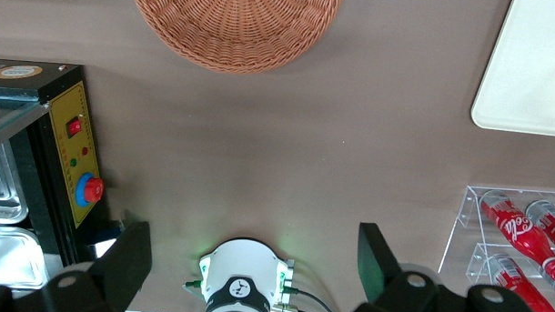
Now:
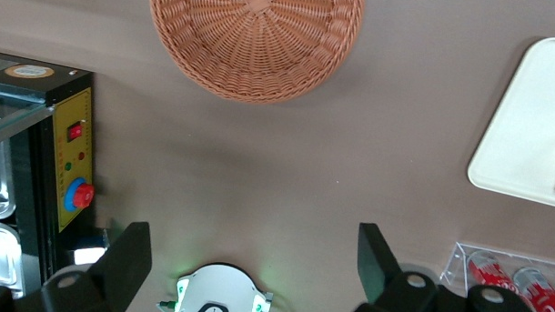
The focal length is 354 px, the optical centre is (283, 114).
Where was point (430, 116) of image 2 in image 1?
[428, 63]
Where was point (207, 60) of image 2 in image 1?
[197, 36]
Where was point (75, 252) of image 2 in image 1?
[96, 246]
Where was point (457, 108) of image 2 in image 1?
[454, 51]
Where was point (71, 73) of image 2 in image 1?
[60, 68]
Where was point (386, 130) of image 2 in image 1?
[385, 83]
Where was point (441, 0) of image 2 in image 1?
out of view
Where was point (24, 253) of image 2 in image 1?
[45, 253]
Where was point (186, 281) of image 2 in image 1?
[208, 259]
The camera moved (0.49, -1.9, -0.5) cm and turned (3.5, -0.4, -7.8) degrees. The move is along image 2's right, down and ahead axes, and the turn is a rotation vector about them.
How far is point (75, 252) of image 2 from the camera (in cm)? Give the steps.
Same point in image 1: (96, 246)
Lens distortion: small
Without the rotation = (96, 246) rotated by (-3.5, 0.4, 7.8) degrees = (77, 243)
Shift in y = 243 − 252 = -9 px, too small to triangulate
Depth ≈ 63.4 cm
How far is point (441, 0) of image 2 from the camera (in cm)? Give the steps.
Same point in image 1: out of view, so can't triangulate
Depth ≈ 51.2 cm
